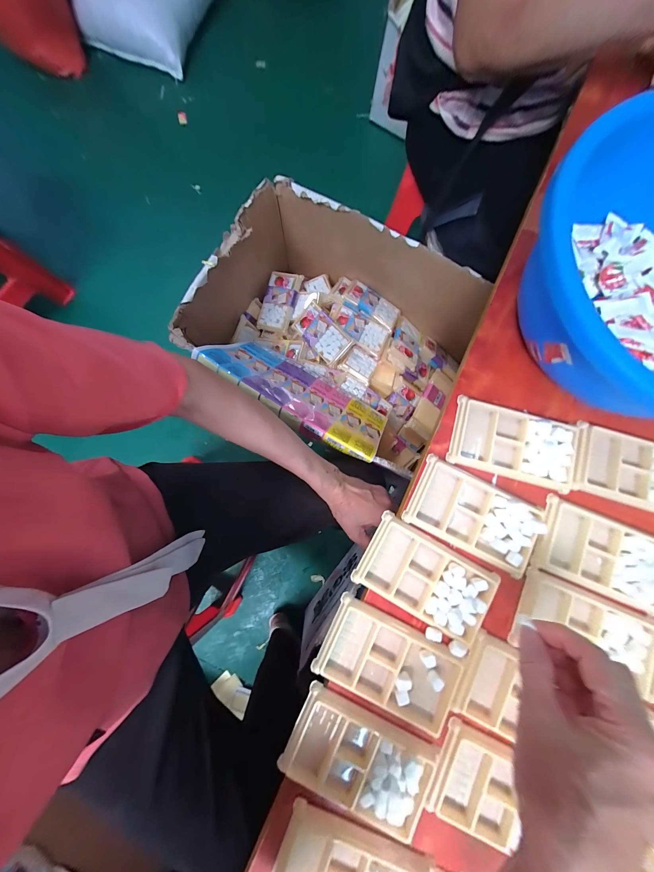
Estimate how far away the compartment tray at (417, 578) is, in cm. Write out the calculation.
Endpoints: (368, 545), (485, 615)
True span ≈ 14.0 cm
Span in pixels = √((485 − 368)² + (615 − 545)²) = 136 px
Focal length ≈ 280 px
Depth = focal length × true span ÷ span in pixels = 280 × 14.0 ÷ 136 = 28.8 cm
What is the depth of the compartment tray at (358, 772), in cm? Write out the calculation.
Endpoints: (295, 725), (426, 797)
True span ≈ 14.1 cm
Span in pixels = √((426 − 295)² + (797 − 725)²) = 149 px
Depth = focal length × true span ÷ span in pixels = 280 × 14.1 ÷ 149 = 26.5 cm
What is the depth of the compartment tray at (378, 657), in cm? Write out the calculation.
Endpoints: (329, 631), (454, 700)
True span ≈ 14.3 cm
Span in pixels = √((454 − 329)² + (700 − 631)²) = 143 px
Depth = focal length × true span ÷ span in pixels = 280 × 14.3 ÷ 143 = 28.0 cm
